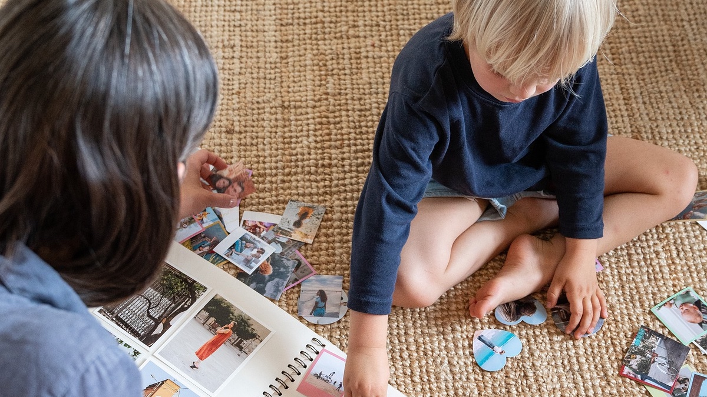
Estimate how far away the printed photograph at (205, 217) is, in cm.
98.8
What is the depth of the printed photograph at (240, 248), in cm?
96.0
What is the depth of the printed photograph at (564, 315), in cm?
91.8
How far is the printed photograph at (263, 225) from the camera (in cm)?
99.4
